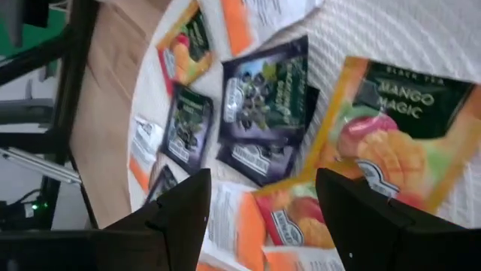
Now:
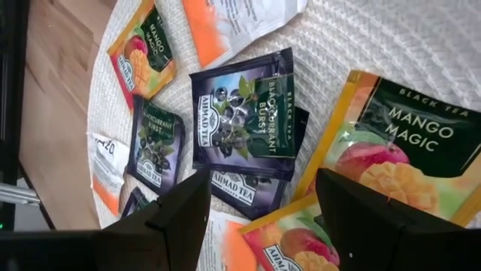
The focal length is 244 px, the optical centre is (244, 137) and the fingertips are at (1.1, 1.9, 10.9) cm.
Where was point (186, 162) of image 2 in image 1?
[211, 139]
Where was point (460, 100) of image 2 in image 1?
[451, 74]
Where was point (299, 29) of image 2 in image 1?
[316, 21]
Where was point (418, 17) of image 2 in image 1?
[417, 7]
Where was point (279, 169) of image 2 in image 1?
[291, 139]
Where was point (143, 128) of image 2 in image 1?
[178, 110]
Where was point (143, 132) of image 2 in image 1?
[177, 114]
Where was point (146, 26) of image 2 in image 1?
[190, 24]
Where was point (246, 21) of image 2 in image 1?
[272, 15]
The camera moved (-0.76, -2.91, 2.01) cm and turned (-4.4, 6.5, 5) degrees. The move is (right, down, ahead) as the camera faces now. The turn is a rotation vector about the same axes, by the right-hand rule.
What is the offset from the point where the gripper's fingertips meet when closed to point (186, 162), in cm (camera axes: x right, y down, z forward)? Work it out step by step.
In image 1: (211, 139)
Lens distortion: small
Without the rotation = (211, 139) rotated by (4.4, -6.5, -5) degrees = (182, 124)
Disparity in y = 124 − 162 = -38 px
Pixels from centre = 124 − 137 = -13 px
Depth = (focal length × move down − pixels from centre × move ahead) ÷ disparity = (244 × (-2.91) − (-13) × 2.01) ÷ (-38) = (-710.04 − (-26.13)) ÷ (-38) = -683.91 ÷ (-38) = 18.0 cm
Right of the camera = (x − centre x) × depth ÷ focal length = (186 − 244) × 18.0 ÷ 244 = -4.3 cm
Down from the camera = (y − centre y) × depth ÷ focal length = (162 − 137) × 18.0 ÷ 244 = 1.8 cm
From the fingertips = (right, down, depth) − fingertips = (-4.3, 1.8, 18.0) − (1.1, 1.9, 10.9) = (-5.4, -0.1, 7.1) cm
Between the fingers? no
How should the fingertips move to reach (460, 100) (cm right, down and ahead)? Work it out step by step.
In image 1: (451, 74)
Lens distortion: small
Without the rotation = (451, 74) rotated by (4.4, -6.5, -5) degrees = (405, 44)
Disparity in y = 44 − 100 = -56 px
Pixels from centre = 44 − 137 = -93 px
Depth = (focal length × move down − pixels from centre × move ahead) ÷ disparity = (244 × (-2.91) − (-93) × 2.01) ÷ (-56) = (-710.04 − (-186.93)) ÷ (-56) = -523.11 ÷ (-56) = 9.3 cm
Right of the camera = (x − centre x) × depth ÷ focal length = (460 − 244) × 9.3 ÷ 244 = 8.2 cm
Down from the camera = (y − centre y) × depth ÷ focal length = (100 − 137) × 9.3 ÷ 244 = -1.4 cm
From the fingertips = (right, down, depth) − fingertips = (8.2, -1.4, 9.3) − (1.1, 1.9, 10.9) = (7.1, -3.3, -1.6) cm
Between the fingers? no
